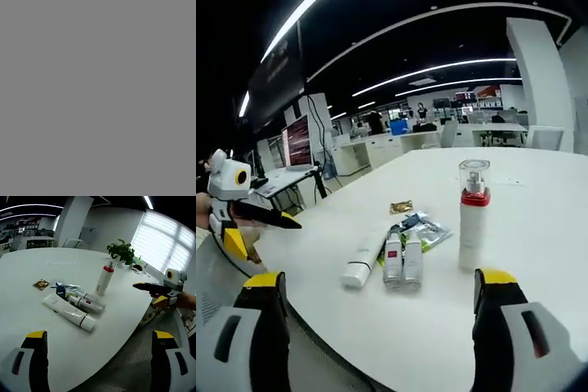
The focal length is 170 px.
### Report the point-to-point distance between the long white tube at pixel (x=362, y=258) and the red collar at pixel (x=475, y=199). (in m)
~0.21 meters

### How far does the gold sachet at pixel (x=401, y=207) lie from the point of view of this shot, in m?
~0.49 meters

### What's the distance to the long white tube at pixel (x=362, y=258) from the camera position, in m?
~0.28 meters

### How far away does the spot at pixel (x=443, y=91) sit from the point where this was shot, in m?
~5.35 meters

